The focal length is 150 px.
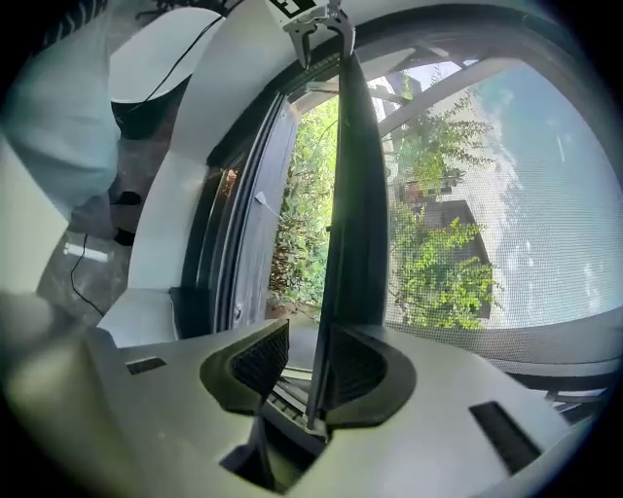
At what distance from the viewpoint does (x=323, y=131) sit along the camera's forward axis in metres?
0.645

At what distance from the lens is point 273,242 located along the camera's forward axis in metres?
0.351

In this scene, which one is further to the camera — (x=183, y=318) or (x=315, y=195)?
(x=315, y=195)

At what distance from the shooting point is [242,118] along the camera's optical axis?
448 millimetres

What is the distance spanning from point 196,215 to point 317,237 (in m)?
0.689

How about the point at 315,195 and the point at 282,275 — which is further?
the point at 315,195

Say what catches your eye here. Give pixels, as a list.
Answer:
- bar (355, 195)

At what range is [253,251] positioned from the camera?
11.30 inches

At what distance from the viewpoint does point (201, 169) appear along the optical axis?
72.2 centimetres

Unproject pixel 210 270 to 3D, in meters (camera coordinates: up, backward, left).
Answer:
(-0.133, -0.704, 0.530)

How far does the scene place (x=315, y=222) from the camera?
603 mm

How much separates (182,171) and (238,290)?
0.885 metres

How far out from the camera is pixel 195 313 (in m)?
0.415

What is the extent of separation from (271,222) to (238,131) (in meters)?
0.527

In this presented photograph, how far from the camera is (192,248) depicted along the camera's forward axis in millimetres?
681

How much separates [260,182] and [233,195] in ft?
0.207

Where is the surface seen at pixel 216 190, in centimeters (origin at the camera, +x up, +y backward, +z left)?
(33.5, -76.9, 55.5)
